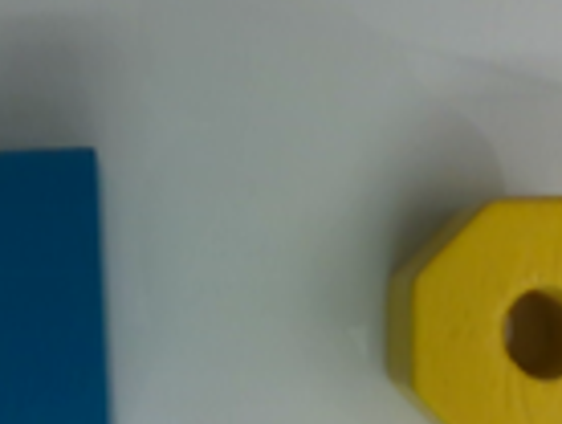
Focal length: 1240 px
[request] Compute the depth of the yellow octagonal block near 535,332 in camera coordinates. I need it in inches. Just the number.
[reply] 9.9
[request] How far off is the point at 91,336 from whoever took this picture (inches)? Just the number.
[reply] 8.9
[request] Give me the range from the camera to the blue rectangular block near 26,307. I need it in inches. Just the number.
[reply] 8.8
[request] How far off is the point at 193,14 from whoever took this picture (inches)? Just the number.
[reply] 10.1
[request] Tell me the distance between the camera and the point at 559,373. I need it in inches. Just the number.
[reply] 9.1
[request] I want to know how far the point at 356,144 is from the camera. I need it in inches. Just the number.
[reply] 10.1
